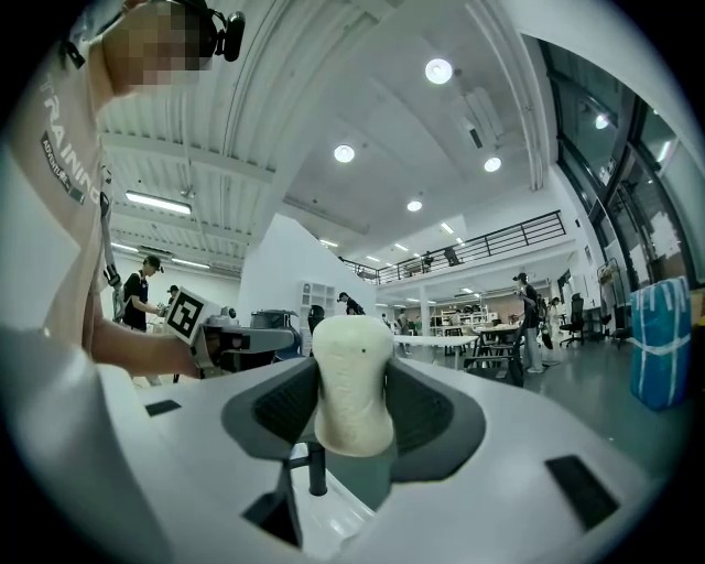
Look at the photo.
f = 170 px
Query: Please report the distance between the lens and the spot at (367, 147). In centimetres, please. Just the number.
Result: 432
Query: Which is farther out, the spot at (340, 147) or the spot at (436, 185)?
Result: spot at (436, 185)
Query: For this photo, is the spot at (356, 138) or the spot at (268, 302) closer to the camera?
Result: spot at (268, 302)
